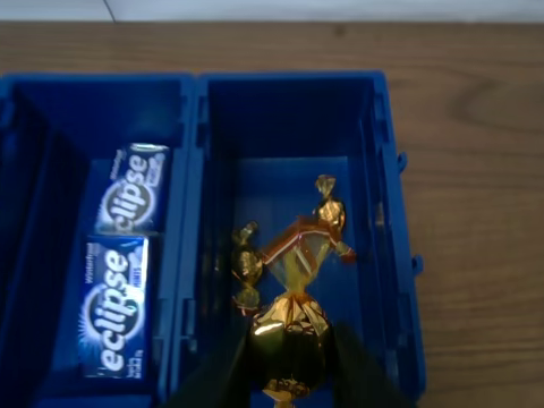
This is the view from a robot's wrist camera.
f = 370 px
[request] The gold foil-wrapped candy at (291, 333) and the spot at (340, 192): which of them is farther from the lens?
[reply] the spot at (340, 192)
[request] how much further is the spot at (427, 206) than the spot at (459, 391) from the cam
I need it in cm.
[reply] 4.5cm
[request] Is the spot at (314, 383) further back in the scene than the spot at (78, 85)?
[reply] no
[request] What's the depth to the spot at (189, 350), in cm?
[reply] 15.2cm
